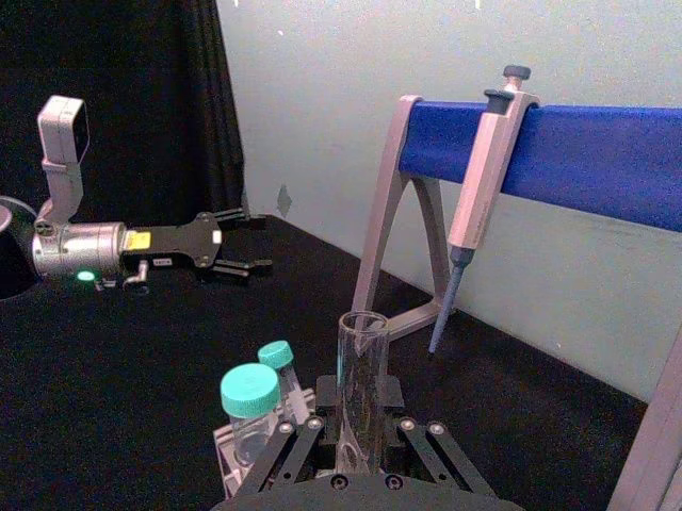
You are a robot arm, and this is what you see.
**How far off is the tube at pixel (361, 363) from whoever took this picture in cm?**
13.7 cm.

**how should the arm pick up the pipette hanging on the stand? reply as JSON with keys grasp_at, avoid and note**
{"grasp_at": "the light-coloured handle body", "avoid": "the thin tip at the bottom and the plunger on top", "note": "lift it clear of the stand gently before moving away"}

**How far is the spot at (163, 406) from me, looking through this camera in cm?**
41.0 cm.

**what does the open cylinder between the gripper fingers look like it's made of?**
Clear glass or clear plastic

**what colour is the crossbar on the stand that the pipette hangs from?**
The crossbar is blue.

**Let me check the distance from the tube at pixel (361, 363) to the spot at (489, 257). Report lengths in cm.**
41.1 cm.

